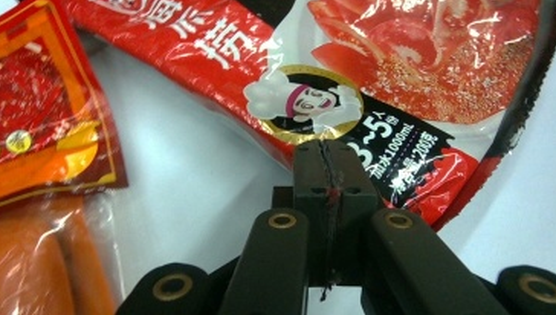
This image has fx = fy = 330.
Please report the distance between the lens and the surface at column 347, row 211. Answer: 7.5 centimeters.
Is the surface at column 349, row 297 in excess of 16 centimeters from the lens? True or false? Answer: False.
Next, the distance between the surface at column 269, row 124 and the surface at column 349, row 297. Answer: 7.0 centimeters.
